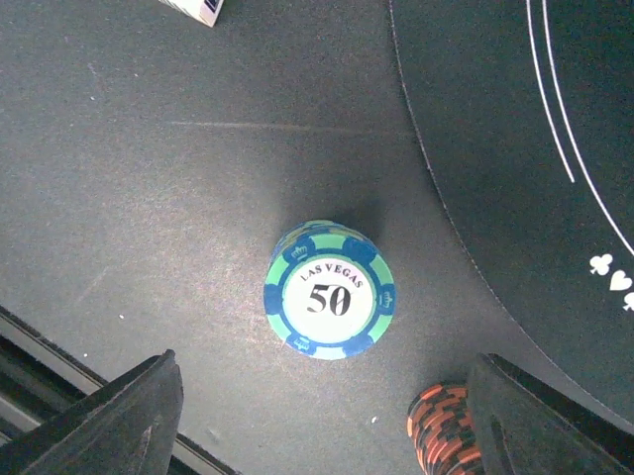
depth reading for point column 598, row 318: 0.155 m
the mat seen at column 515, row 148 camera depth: 0.142 m
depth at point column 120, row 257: 0.160 m
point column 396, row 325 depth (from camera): 0.162 m
